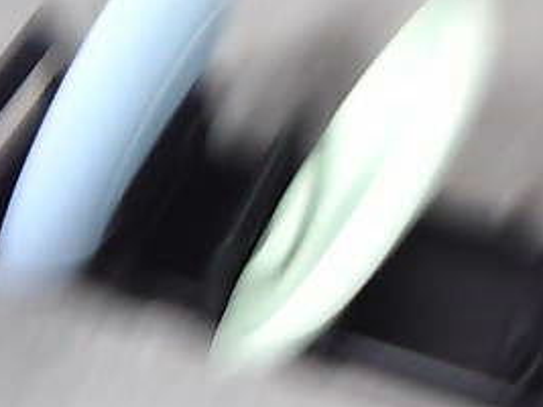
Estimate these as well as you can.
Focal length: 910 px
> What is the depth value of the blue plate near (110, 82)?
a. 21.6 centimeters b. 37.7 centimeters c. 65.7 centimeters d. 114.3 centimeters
b
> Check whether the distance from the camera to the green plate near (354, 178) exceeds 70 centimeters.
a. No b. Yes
a
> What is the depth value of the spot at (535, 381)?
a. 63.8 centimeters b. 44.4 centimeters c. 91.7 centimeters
b
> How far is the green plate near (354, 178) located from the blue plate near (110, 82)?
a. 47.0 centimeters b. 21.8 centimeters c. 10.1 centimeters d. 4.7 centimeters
c
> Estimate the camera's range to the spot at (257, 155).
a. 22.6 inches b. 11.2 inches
a
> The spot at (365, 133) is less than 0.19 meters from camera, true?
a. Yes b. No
b
